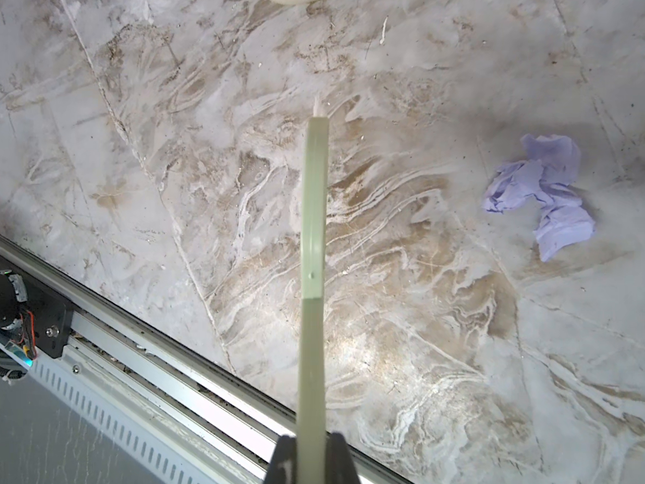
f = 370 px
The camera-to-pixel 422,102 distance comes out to 281 mm.
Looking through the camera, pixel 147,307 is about 387 mm away.
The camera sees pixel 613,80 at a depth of 240 mm.
